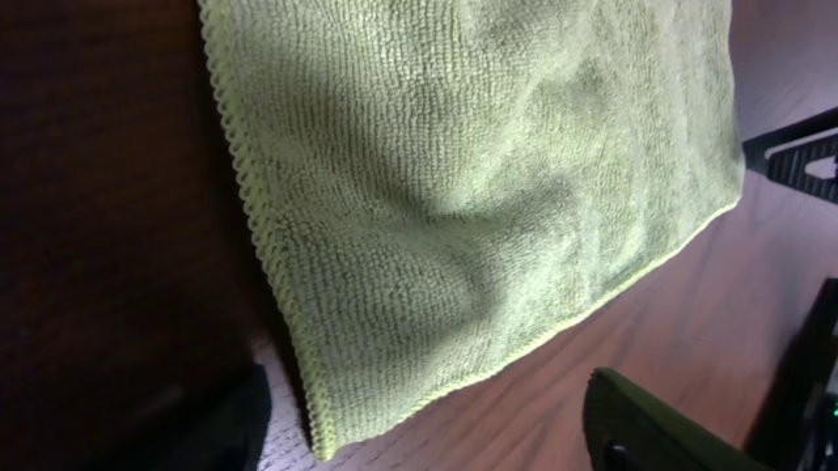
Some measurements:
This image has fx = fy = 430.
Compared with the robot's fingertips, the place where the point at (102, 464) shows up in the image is lower.
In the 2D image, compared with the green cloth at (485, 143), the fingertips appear lower.
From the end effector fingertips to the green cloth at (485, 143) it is 0.072m.
